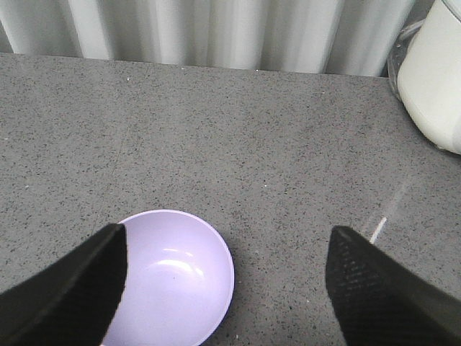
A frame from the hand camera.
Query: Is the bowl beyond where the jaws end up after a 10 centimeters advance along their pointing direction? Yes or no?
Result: yes
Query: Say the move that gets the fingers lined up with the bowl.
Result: left: 5.0 centimeters, then down: 17.5 centimeters
